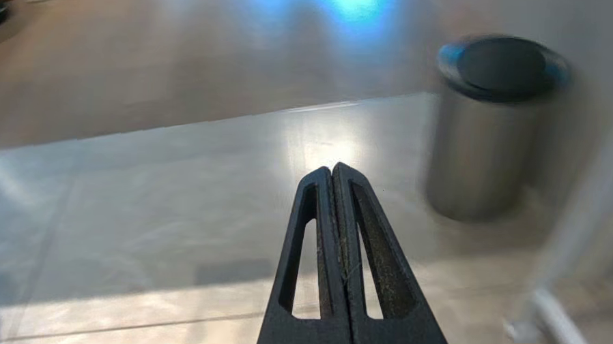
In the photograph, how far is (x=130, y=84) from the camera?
135.8 centimetres

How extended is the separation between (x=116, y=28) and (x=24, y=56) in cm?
33.3

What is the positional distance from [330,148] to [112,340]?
2.066ft

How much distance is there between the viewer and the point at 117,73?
55.42 inches

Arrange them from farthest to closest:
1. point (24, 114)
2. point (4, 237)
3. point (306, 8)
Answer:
1. point (306, 8)
2. point (24, 114)
3. point (4, 237)

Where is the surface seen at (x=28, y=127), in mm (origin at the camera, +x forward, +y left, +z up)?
(1260, 810, 128)

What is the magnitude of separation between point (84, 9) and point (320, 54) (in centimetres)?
105.7

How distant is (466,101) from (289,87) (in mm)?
624

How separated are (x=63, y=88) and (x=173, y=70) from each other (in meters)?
0.35

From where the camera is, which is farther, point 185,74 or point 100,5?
point 100,5

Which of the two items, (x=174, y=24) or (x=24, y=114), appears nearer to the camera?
(x=24, y=114)

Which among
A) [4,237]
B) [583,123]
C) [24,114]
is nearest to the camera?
[583,123]

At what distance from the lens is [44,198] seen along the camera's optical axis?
105.9 cm

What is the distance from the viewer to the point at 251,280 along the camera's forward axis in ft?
2.77

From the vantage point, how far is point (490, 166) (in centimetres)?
78.8

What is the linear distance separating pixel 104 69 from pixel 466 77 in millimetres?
1167

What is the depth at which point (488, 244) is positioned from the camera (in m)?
0.84

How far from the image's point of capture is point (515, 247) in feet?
2.74

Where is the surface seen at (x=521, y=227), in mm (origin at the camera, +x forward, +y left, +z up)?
(865, -427, -113)

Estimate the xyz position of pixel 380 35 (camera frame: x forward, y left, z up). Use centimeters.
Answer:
(139.3, -23.1, 42.4)

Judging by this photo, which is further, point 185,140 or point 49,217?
point 185,140

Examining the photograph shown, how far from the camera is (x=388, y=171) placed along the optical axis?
1001 millimetres

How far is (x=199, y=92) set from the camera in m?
1.29
